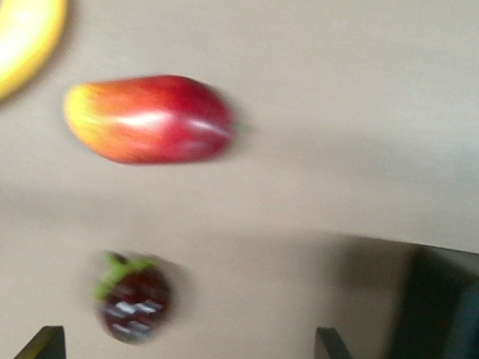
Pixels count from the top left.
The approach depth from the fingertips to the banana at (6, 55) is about 146 millimetres.
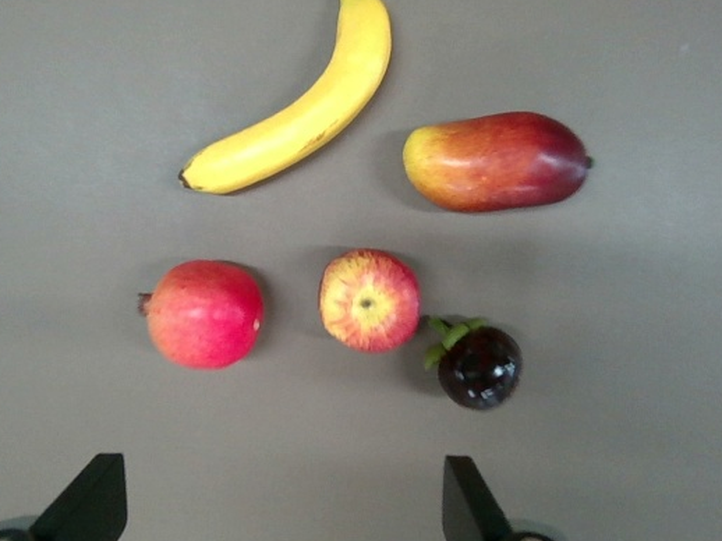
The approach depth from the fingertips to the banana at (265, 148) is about 212 millimetres.
